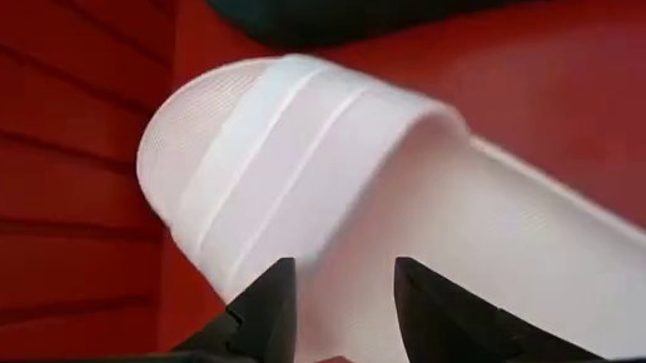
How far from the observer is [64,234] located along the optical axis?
16.9 cm

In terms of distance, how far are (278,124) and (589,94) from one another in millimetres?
116

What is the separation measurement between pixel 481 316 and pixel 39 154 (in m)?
0.175

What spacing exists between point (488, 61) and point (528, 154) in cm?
4.2

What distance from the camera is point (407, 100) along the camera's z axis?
0.456ft

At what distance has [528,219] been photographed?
15.1 centimetres

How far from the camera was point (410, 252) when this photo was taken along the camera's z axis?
16.5 cm

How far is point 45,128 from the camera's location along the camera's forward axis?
0.166m

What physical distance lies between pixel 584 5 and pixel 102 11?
213mm

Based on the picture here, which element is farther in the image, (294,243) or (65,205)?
(65,205)

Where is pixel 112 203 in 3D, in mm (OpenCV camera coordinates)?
(-103, 11, 193)

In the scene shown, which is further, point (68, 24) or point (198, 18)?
point (198, 18)

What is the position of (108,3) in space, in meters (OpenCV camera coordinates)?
(-0.108, -0.089, 0.202)

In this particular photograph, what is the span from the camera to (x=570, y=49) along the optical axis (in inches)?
6.30

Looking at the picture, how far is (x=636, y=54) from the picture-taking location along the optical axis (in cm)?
15.1

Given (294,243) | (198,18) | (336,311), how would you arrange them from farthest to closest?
(198,18), (336,311), (294,243)

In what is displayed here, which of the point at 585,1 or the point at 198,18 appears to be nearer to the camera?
the point at 585,1

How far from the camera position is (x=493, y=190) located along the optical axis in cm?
15.7

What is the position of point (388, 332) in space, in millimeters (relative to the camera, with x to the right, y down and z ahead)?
(26, 61, 162)

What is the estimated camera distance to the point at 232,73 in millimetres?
179

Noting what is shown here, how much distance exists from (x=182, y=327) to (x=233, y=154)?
4.16 inches

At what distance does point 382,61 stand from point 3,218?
0.169 m

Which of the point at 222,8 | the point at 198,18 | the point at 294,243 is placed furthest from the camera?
the point at 198,18
